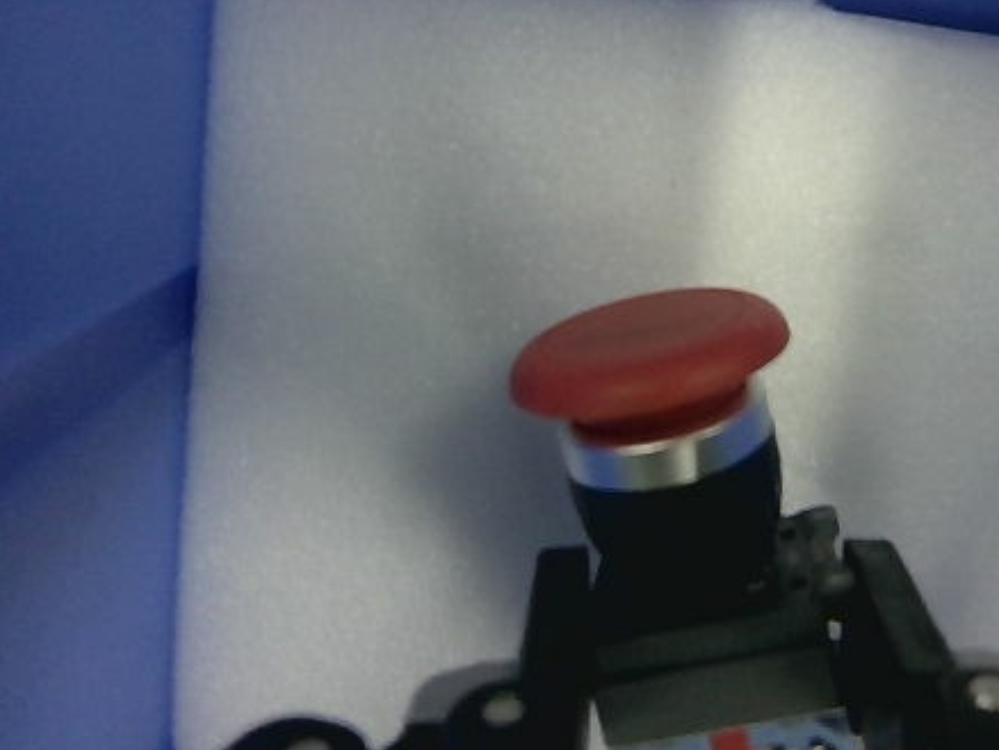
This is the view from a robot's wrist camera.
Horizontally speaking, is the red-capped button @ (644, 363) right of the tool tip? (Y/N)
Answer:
N
